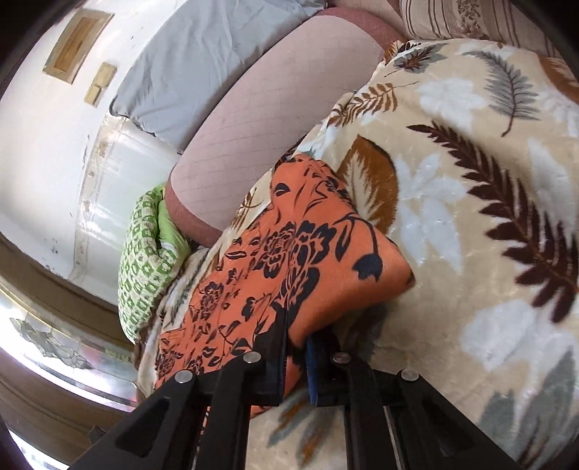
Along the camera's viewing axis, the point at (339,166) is 0.259 meters out.
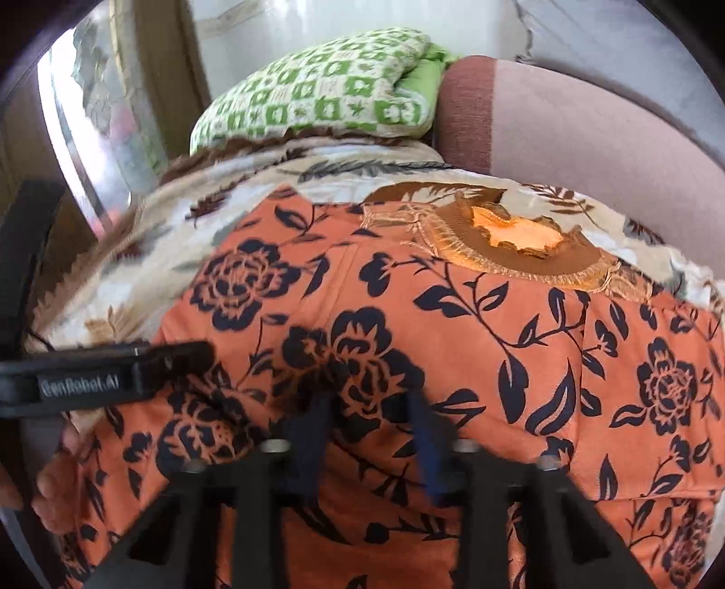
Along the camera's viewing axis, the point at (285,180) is 0.314 meters out.
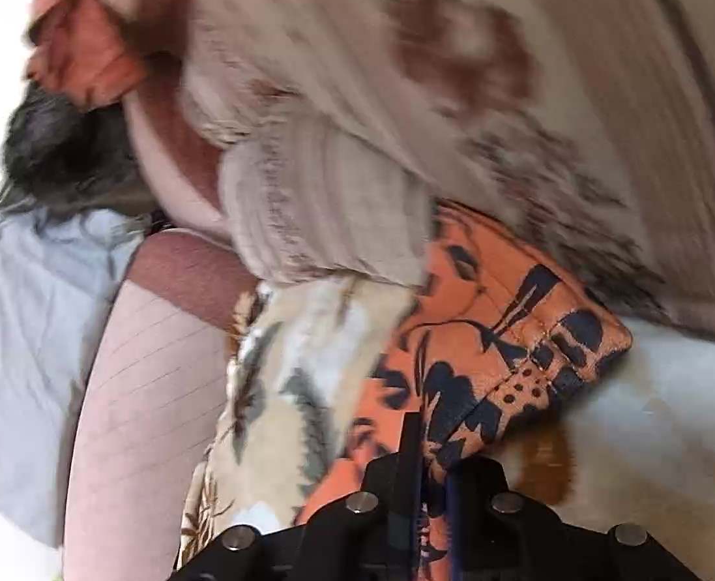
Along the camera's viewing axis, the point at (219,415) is 0.454 meters out.
